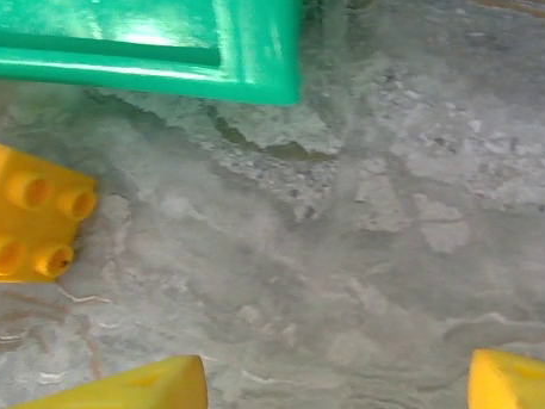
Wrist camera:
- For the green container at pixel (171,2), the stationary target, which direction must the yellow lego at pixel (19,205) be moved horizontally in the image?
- right
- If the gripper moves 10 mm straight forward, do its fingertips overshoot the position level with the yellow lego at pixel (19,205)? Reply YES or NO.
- NO
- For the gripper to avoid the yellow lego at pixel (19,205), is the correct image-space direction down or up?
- down
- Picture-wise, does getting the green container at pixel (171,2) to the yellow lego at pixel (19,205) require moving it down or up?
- down
